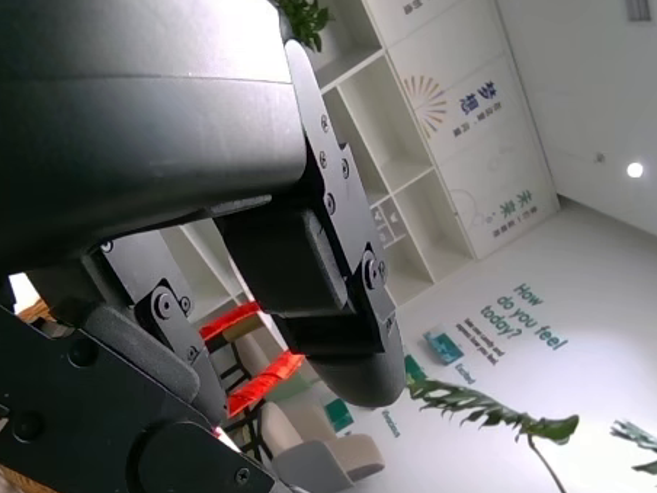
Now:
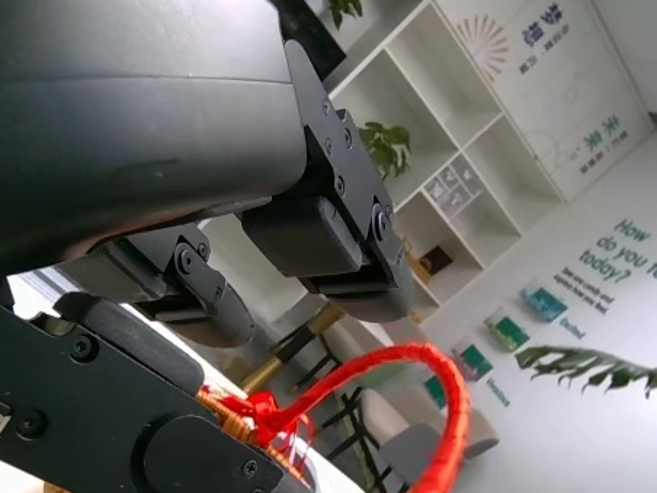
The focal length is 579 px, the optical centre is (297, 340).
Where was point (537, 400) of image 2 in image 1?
[421, 430]
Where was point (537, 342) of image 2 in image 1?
[430, 378]
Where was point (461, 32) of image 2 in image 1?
[407, 87]
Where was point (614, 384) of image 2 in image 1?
[487, 422]
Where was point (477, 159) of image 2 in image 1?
[404, 205]
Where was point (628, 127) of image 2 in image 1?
[538, 203]
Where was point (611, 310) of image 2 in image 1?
[500, 362]
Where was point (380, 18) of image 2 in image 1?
[337, 57]
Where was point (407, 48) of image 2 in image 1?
[357, 91]
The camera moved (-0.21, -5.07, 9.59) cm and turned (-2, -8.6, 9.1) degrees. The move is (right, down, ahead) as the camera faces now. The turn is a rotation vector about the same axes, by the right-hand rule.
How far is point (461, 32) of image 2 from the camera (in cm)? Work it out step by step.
In image 1: (407, 87)
Lens distortion: small
Corrected for the turn = (407, 87) rotated by (2, 8.6, -9.1) degrees = (457, 31)
Disparity in x = 457 - 461 = -4 px, too small to triangulate
Estimated depth ≈ 322.6 cm
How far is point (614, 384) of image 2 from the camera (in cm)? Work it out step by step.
In image 1: (487, 422)
Lens distortion: small
Corrected for the turn = (487, 422) rotated by (2, 8.6, -9.1) degrees = (598, 366)
Disparity in y = 366 - 384 = -18 px
Pixels from centre = 366 - 340 = 26 px
Depth = (focal length · move down - pixels from centre · move ahead) / disparity = (579 · (-5.07) - 26 · 9.59) / (-18) = (-2935.53 - 249.34) / (-18) = -3184.87 / (-18) = 176.9 cm
